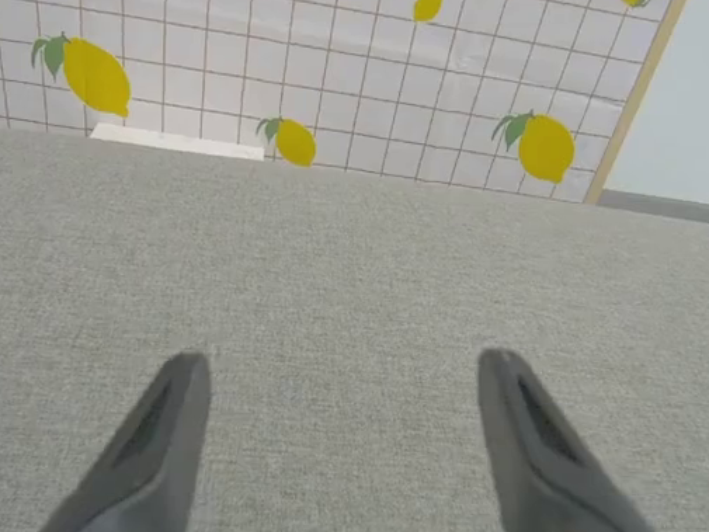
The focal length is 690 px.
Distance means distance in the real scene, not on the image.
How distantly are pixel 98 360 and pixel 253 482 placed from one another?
0.07 metres

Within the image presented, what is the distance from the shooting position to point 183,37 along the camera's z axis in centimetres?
79.3

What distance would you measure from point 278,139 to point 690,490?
706 millimetres

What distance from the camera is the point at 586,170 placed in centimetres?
91.3

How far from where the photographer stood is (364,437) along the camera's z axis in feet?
0.75

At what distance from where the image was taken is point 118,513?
0.08 metres

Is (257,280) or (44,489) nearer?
(44,489)

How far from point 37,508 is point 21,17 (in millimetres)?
735

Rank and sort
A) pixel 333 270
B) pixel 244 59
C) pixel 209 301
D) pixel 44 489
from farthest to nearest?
pixel 244 59 > pixel 333 270 > pixel 209 301 > pixel 44 489

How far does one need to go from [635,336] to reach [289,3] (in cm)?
60.4

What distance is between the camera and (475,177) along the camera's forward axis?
2.964ft

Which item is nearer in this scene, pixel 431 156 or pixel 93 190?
pixel 93 190

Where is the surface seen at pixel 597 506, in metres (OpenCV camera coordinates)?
(0.028, 0.027, 0.079)

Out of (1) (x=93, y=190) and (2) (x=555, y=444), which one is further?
(1) (x=93, y=190)

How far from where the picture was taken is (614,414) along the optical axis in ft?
0.85

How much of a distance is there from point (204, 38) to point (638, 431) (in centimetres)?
68.4

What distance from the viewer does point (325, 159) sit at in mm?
878

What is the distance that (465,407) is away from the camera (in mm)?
248

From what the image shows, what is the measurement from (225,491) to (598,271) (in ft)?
0.74

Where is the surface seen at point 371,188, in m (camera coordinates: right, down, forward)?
(0.008, -0.043, 0.388)

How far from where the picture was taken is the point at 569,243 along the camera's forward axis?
37.0 cm

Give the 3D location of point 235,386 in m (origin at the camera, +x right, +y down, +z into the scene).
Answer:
(-0.042, 0.041, 0.235)

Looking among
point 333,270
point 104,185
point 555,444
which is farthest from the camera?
point 104,185
